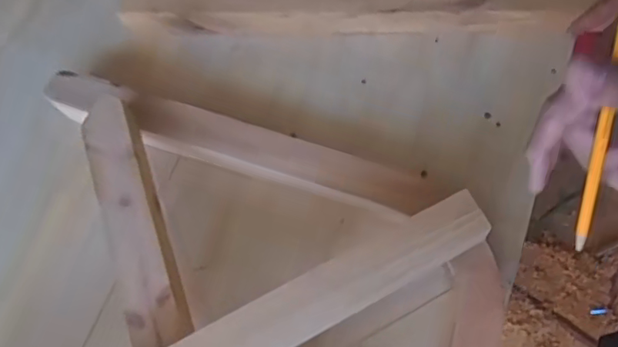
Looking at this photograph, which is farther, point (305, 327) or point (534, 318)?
point (534, 318)

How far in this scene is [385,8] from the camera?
0.699m

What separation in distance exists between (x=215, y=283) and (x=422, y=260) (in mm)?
244

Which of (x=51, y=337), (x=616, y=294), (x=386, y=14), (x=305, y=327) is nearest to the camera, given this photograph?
(x=305, y=327)

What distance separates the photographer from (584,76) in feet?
0.851

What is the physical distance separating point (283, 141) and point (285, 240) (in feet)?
0.377

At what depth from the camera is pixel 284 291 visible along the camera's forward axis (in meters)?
0.497

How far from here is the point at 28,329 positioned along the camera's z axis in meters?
0.615

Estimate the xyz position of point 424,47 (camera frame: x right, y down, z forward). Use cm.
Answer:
(14.8, -15.8, 70.8)

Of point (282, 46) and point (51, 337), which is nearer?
point (51, 337)

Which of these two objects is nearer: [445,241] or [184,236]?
[445,241]

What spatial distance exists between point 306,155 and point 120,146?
0.596 ft

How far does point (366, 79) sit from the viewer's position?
28.03 inches

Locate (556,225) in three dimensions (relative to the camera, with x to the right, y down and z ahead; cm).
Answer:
(58.8, 12.1, 123.7)

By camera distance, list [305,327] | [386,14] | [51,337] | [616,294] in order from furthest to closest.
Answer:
[616,294]
[386,14]
[51,337]
[305,327]

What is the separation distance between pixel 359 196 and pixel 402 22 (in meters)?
0.239

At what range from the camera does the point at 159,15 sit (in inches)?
28.99

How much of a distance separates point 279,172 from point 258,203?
0.201ft

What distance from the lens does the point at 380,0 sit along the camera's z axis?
2.294 feet

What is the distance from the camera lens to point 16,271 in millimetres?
636

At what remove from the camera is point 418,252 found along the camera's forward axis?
0.500 meters

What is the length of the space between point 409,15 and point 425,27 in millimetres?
24

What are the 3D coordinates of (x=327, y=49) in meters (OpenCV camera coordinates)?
(0.027, -0.149, 0.709)
